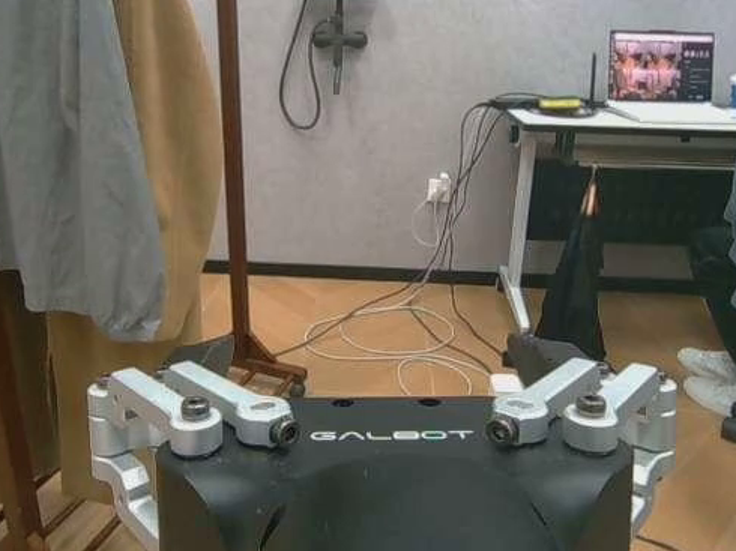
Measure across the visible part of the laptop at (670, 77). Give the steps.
Actual span ≈ 33.9 cm
Edge pixels: (609, 76), (713, 79)
Span in the image = sqrt((713 - 609)^2 + (79 - 76)^2) = 104 px
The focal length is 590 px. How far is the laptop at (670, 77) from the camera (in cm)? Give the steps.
Depth = focal length * actual span / span in the image = 590 * 33.9 / 104 = 192.3 cm
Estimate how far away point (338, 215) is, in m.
2.315
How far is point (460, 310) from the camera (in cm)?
216.0
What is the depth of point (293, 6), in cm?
209.5
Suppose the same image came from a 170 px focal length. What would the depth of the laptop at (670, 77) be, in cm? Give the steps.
Depth = focal length * actual span / span in the image = 170 * 33.9 / 104 = 55.4 cm
